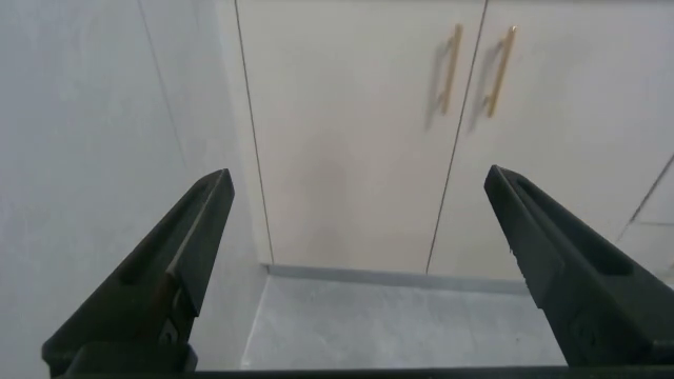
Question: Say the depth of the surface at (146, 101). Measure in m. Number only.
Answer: 0.405

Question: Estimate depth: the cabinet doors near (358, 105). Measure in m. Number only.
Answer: 0.622

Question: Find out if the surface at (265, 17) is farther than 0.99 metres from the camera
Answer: no

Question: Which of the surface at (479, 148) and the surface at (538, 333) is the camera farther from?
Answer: surface at (538, 333)

